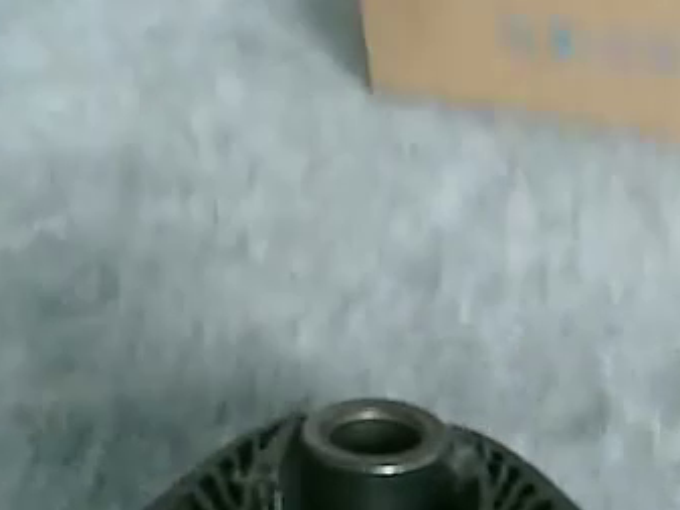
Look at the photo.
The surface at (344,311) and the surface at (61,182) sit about 81mm from each other.
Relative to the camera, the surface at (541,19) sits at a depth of 197mm.
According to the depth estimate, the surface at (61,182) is 231mm from the camera.
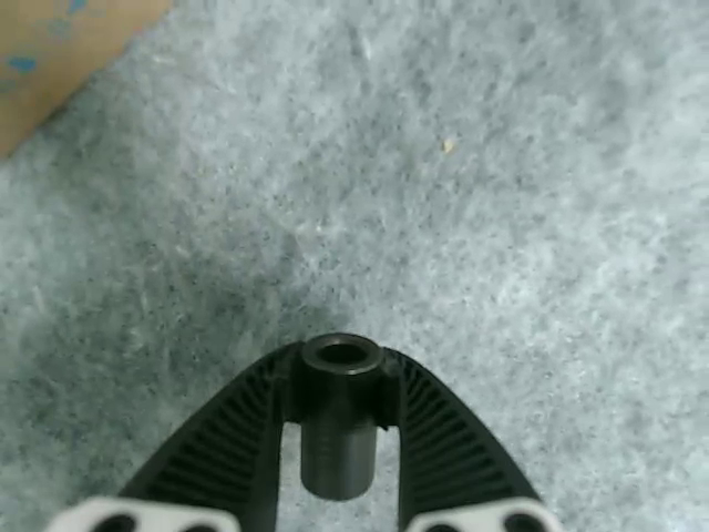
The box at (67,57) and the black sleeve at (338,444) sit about 126mm from each other.
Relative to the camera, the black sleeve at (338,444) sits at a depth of 114mm.
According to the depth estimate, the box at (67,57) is 137mm from the camera.
